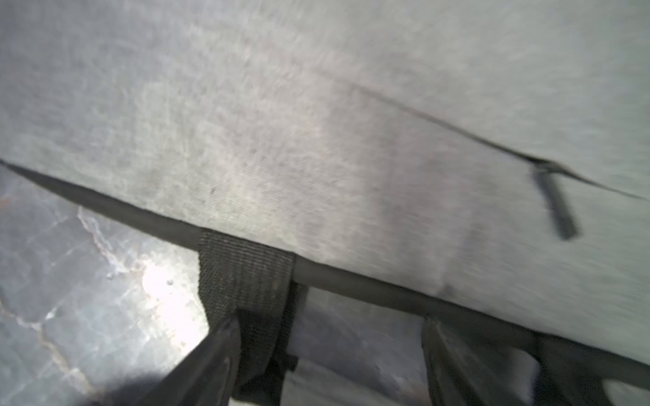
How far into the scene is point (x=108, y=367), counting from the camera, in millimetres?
97 millimetres
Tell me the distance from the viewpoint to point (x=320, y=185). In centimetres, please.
9.7 centimetres
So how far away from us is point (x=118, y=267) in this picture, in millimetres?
101 millimetres
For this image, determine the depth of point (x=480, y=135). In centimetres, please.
10.7 centimetres
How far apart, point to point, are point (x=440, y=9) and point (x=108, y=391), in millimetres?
212 millimetres
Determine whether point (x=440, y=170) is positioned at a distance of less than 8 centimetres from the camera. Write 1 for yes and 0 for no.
0
